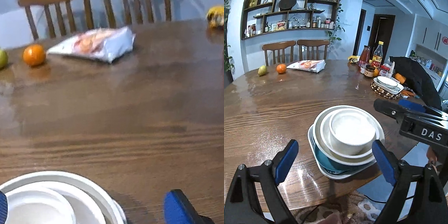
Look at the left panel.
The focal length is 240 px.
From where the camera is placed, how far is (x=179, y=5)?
143.7 cm

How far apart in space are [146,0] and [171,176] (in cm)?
122.9

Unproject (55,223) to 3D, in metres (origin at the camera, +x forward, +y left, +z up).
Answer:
(0.168, 0.042, -0.085)

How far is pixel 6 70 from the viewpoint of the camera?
626 mm

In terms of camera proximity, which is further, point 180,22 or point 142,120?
point 180,22

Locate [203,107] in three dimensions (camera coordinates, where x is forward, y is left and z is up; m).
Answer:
(0.363, -0.144, 0.007)

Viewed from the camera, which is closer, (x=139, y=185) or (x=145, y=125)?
(x=139, y=185)

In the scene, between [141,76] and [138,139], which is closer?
[138,139]

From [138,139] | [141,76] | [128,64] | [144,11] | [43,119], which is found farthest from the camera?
[144,11]

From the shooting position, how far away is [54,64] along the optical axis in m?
0.590

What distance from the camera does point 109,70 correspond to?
51.4 cm

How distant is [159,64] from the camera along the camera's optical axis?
1.649ft

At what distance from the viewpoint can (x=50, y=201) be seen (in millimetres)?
168

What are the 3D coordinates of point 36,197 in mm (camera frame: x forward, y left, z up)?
(172, 57, -66)

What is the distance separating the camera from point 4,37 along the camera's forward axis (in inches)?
60.09

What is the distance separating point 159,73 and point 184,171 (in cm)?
24.8

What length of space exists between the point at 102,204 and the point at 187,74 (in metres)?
0.349

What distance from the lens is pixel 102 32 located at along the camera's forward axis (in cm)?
56.6

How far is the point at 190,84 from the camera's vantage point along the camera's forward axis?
0.425m

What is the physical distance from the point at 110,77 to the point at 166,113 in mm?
163

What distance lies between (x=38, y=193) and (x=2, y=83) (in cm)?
46.0

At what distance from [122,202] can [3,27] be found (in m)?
1.594

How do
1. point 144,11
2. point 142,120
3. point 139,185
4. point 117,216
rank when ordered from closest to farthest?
point 117,216 → point 139,185 → point 142,120 → point 144,11
